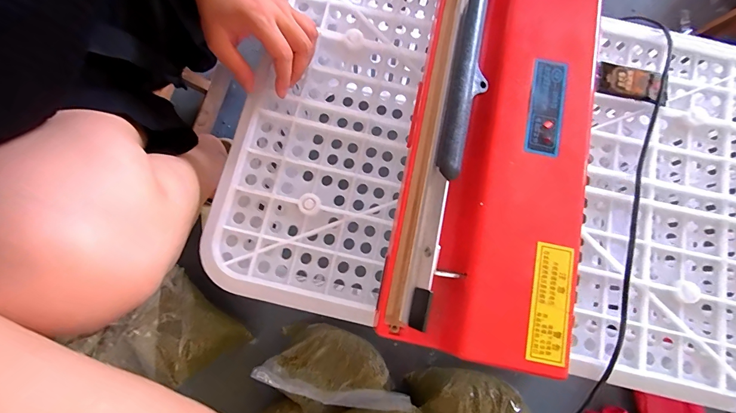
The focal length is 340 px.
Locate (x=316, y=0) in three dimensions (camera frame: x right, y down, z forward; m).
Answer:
(-0.063, -0.250, 0.411)

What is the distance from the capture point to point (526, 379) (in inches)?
25.79

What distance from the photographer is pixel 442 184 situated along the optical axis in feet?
0.893

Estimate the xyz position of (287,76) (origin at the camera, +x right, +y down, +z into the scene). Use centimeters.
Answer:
(-8.4, -13.7, 35.6)

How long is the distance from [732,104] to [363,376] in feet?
1.998

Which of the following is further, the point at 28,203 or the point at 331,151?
the point at 331,151

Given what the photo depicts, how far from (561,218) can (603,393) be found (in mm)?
558

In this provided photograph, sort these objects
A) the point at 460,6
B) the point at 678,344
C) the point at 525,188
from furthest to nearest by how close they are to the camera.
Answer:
the point at 678,344
the point at 460,6
the point at 525,188

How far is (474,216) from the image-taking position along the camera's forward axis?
0.279m

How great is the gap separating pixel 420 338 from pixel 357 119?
0.798ft

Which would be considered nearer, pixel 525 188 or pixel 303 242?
pixel 525 188

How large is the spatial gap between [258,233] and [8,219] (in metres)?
0.188

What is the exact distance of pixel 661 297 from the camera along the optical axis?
359mm

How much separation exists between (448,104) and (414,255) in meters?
0.131

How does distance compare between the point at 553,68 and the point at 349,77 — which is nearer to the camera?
the point at 553,68

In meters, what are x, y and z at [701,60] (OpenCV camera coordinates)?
(0.412, -0.181, 0.419)

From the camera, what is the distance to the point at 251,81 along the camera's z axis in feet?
1.176

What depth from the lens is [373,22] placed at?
0.414 m

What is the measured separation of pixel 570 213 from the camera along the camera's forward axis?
10.98 inches

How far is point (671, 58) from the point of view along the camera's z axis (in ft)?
1.363

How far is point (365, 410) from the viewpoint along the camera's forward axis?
503mm

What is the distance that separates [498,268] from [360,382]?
0.372 meters

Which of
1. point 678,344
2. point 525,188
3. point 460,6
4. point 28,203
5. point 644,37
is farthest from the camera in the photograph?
point 644,37
